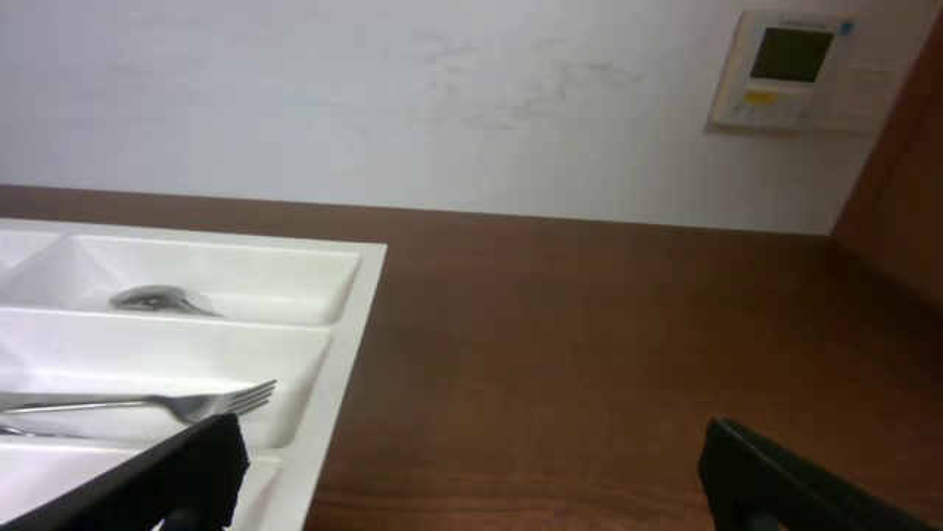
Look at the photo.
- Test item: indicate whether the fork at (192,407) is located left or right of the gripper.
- Left
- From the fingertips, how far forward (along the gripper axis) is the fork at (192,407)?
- 16.7 centimetres
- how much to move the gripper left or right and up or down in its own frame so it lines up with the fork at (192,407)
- Left by 17.8 centimetres, then down by 14.0 centimetres
